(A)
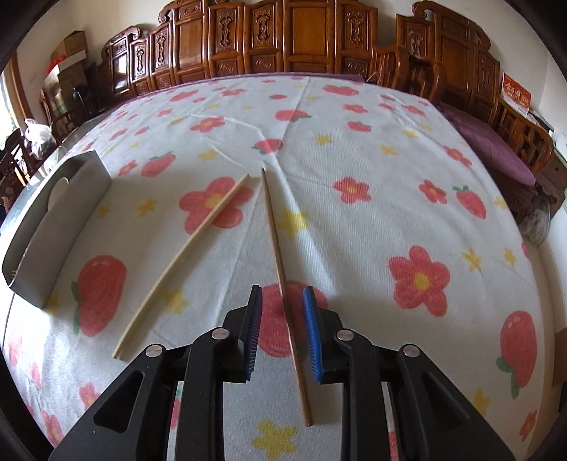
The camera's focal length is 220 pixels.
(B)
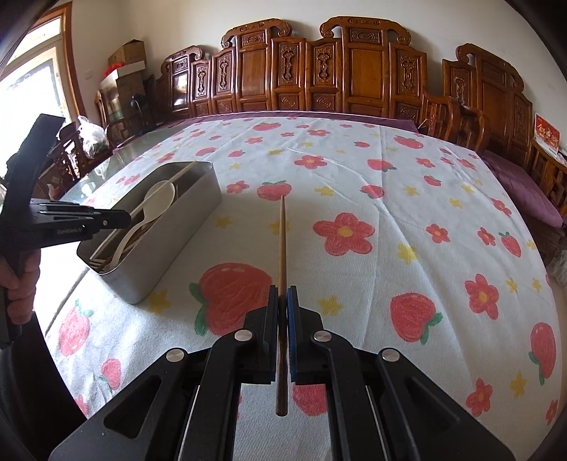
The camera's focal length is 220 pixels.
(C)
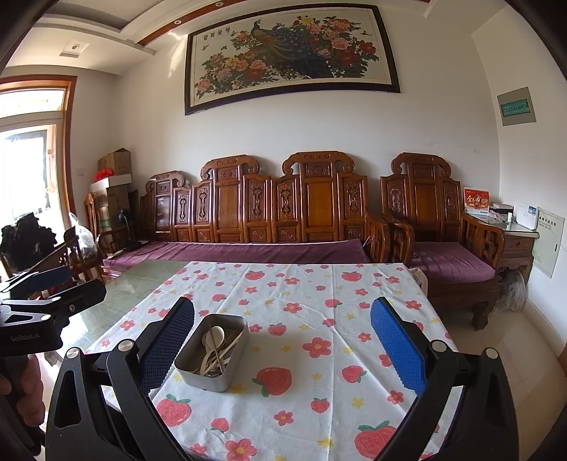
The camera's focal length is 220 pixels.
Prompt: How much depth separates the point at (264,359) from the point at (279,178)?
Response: 1128 mm

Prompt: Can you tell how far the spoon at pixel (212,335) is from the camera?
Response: 484 mm

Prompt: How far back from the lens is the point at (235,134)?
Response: 1591 mm

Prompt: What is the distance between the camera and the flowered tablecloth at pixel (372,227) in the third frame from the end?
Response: 162 mm

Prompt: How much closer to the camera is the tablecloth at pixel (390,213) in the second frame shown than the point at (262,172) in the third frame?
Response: 1385 mm

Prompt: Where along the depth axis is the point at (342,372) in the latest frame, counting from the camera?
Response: 390 mm

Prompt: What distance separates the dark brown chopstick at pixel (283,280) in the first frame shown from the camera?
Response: 140 mm

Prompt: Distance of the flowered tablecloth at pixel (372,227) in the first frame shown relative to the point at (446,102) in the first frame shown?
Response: 1228 mm

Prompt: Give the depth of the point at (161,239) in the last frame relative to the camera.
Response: 1856 mm

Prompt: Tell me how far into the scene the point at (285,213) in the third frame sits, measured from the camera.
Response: 1584 mm

